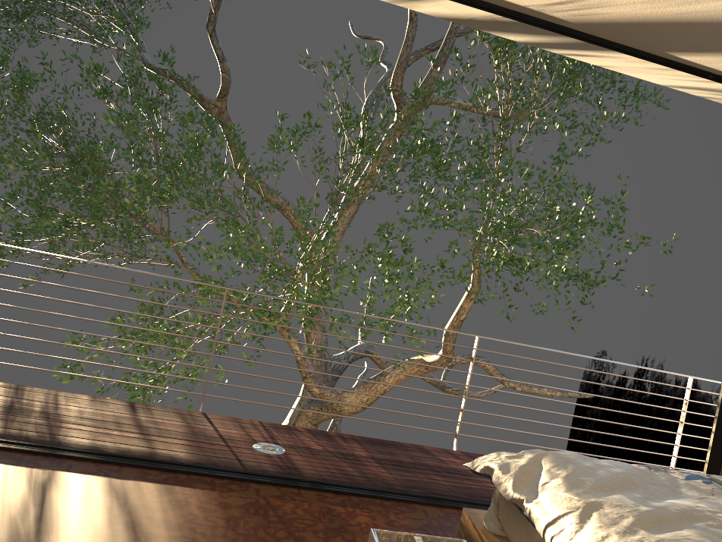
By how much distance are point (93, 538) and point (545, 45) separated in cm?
341

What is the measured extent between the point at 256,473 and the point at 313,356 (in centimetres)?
909

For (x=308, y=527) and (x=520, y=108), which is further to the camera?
(x=520, y=108)

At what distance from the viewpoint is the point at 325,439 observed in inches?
161

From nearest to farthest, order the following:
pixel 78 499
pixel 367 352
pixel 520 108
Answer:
pixel 78 499 → pixel 520 108 → pixel 367 352

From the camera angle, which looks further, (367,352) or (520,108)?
(367,352)

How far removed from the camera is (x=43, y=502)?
8.62ft

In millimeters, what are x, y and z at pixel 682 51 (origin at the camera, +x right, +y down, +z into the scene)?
(1573, -1072, 3143)

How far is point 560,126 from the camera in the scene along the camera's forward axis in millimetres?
7319

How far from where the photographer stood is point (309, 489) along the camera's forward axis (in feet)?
10.6

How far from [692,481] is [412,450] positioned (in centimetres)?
207

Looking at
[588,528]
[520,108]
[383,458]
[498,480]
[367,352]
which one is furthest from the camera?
[367,352]

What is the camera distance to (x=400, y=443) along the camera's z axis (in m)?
4.31

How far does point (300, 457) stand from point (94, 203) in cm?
527

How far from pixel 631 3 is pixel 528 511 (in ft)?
6.56

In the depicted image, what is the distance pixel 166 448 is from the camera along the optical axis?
3.42m

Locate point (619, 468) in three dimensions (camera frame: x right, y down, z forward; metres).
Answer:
(0.93, 0.71, 2.35)

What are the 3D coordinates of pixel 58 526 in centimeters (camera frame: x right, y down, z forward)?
(-106, 89, 246)

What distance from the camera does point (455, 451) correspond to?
4.38 metres

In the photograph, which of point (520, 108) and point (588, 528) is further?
point (520, 108)

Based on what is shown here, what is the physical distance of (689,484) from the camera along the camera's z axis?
2334mm

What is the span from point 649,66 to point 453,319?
6.31 metres

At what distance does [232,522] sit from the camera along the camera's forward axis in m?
2.74
